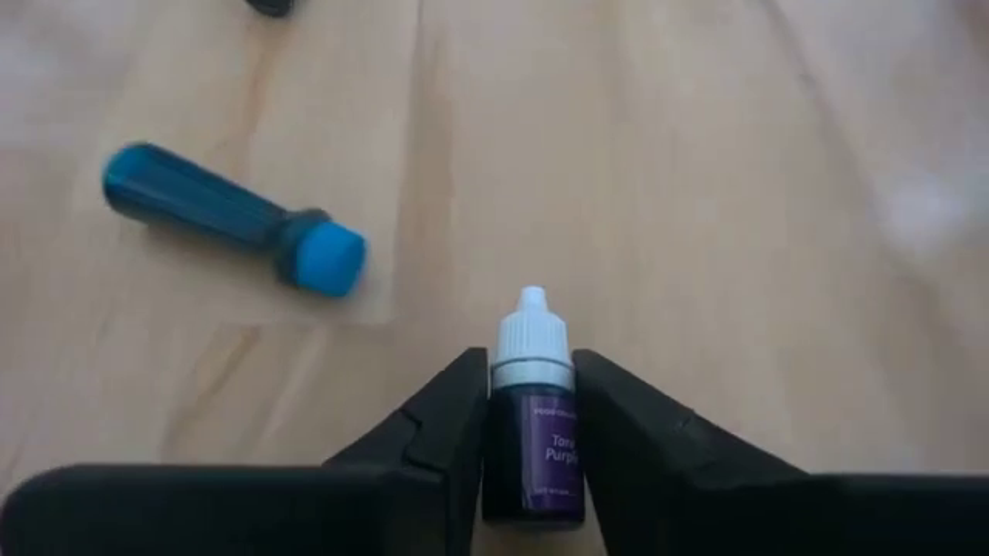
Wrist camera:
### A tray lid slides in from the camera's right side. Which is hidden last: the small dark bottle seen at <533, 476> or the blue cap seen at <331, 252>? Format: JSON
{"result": "the blue cap"}

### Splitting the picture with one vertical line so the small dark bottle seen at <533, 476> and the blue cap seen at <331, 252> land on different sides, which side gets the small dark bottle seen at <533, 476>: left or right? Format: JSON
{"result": "right"}

